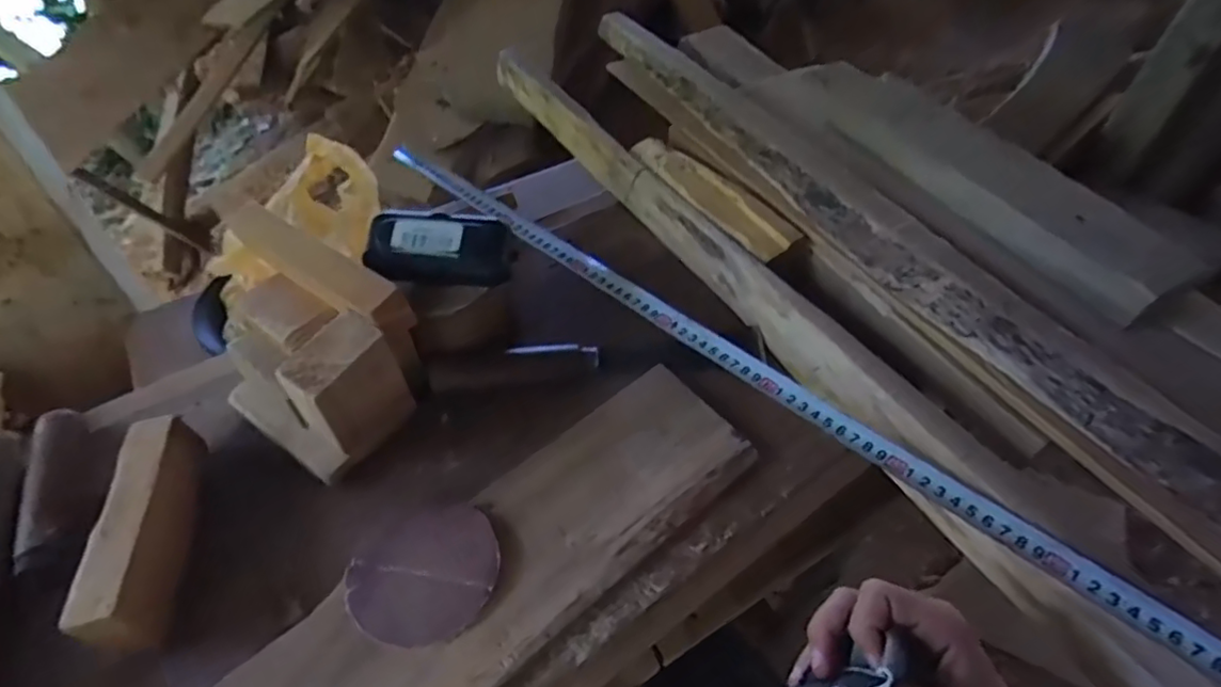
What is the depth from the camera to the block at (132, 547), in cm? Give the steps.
Edge pixels: (185, 422), (104, 648)
Real size parallel to the image plane ≈ 14.8 cm
Apparent size = √((185 - 104)² + (648 - 422)²) = 240 px
Focal length ≈ 640 px
Distance from the camera = focal length · real size / apparent size = 640 · 14.8 / 240 = 39.5 cm
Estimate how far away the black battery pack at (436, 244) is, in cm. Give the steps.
Edge pixels: (367, 244), (510, 255)
Real size parallel to the image plane ≈ 10.6 cm
Apparent size = √((510 - 367)² + (255 - 244)²) = 143 px
Distance from the camera = focal length · real size / apparent size = 640 · 10.6 / 143 = 47.4 cm
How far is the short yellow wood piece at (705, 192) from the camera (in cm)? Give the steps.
Edge pixels: (643, 139), (786, 250)
Real size parallel to the image plane ≈ 17.2 cm
Apparent size = √((786 - 643)² + (250 - 139)²) = 181 px
Distance from the camera = focal length · real size / apparent size = 640 · 17.2 / 181 = 60.8 cm
